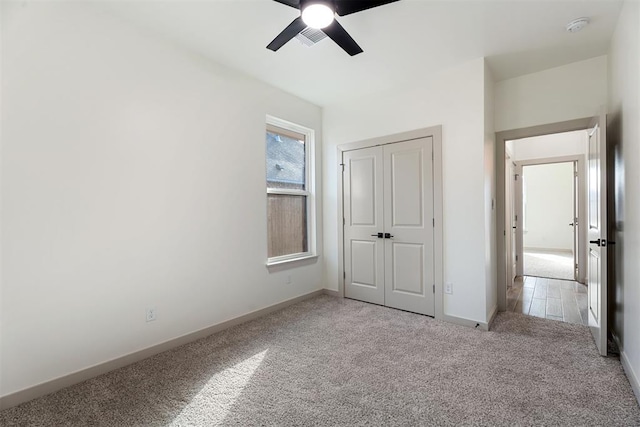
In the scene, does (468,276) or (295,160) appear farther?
(295,160)

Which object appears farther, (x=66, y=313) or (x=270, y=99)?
(x=270, y=99)

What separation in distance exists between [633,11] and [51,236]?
4.14m

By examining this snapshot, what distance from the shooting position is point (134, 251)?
2.38 m

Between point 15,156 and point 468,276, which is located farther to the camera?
point 468,276

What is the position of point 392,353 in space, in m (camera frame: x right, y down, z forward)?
(0.61, 1.18, 2.48)

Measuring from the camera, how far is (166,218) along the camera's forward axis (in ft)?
8.47

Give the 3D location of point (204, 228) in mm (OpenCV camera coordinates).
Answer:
(-1124, 146, 2863)

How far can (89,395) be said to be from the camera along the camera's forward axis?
195cm

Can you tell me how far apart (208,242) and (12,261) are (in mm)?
1340

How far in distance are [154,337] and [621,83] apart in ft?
14.2

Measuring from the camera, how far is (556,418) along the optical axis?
1688 millimetres

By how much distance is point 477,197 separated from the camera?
9.91 feet

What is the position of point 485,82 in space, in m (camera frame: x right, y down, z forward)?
(1.70, -1.34, 3.02)

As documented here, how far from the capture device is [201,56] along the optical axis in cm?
284

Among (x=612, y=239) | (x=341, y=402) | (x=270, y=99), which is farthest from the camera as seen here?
(x=270, y=99)

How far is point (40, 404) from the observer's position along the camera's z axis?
1854 mm

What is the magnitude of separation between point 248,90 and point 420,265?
9.18ft

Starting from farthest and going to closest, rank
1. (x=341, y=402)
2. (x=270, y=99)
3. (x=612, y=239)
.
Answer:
(x=270, y=99) > (x=612, y=239) > (x=341, y=402)

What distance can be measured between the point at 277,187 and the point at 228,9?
1.94 meters

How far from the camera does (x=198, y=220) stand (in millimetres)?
2814

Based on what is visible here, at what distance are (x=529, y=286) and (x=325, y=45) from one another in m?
4.70

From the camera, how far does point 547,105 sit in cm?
319
